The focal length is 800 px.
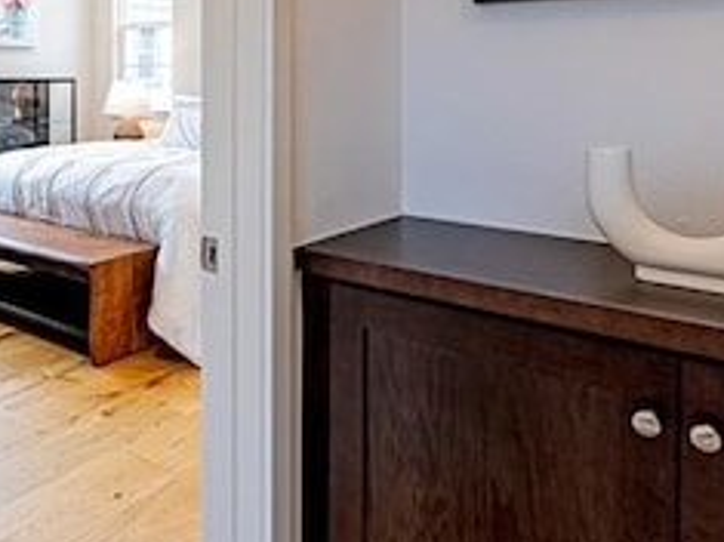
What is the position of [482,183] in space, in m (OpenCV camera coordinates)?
(0.19, -0.16, 1.45)

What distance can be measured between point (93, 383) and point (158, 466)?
64cm

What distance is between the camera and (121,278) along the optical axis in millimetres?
2982

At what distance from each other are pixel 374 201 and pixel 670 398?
0.56 m

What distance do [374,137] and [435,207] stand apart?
174 mm

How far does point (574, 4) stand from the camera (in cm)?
134

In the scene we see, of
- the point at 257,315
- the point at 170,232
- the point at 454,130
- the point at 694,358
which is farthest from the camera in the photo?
the point at 170,232

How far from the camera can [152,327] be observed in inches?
122

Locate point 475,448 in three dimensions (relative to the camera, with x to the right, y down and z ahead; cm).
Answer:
(13, 21, 113)

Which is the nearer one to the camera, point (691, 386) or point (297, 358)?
point (691, 386)

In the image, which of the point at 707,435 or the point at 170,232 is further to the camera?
the point at 170,232

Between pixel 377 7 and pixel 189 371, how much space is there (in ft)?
6.50

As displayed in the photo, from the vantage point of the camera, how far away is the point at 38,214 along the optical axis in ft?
11.5

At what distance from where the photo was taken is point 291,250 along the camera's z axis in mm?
1198

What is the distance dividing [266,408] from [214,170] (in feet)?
1.14

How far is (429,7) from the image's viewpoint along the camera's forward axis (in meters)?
1.44

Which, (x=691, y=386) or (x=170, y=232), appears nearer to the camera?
(x=691, y=386)

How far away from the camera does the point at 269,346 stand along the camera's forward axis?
3.88ft

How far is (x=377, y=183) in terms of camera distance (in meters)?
1.42

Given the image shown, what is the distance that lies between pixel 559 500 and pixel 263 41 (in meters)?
0.67

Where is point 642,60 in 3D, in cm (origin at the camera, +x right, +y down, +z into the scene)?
(41, -33, 132)

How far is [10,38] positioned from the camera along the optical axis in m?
5.28

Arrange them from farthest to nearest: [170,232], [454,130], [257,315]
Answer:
[170,232] > [454,130] > [257,315]
